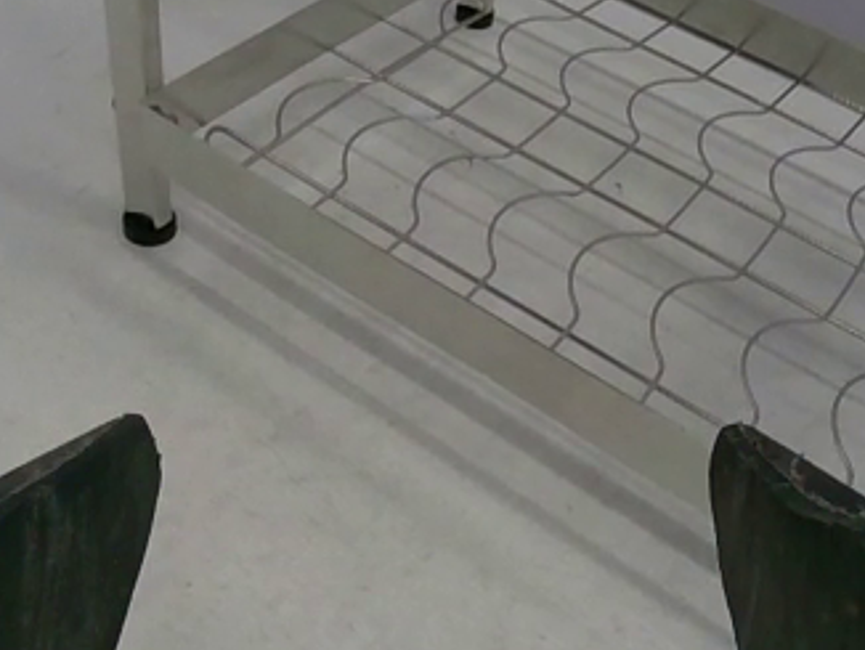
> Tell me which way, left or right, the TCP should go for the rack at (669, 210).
right
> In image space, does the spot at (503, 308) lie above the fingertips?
yes
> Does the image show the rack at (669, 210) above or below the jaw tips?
above
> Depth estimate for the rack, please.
approximately 52.5 cm
